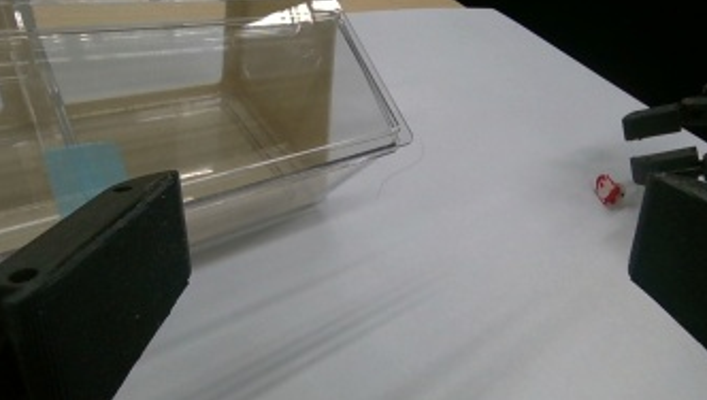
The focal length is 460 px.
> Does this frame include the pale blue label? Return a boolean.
true
